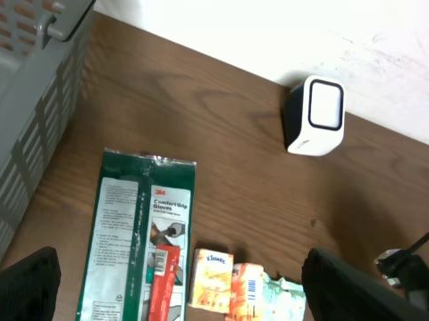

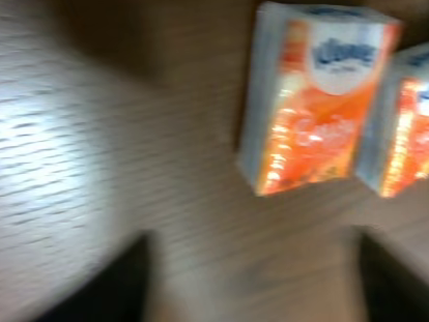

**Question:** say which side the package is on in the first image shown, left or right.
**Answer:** left

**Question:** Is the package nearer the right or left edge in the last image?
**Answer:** right

